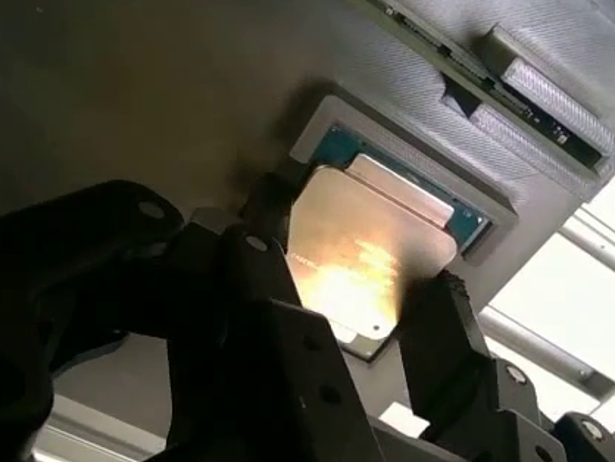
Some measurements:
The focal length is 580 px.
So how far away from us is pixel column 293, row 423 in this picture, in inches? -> 2.8
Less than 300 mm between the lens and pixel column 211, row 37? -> Yep
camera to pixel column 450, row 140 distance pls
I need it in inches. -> 5.7
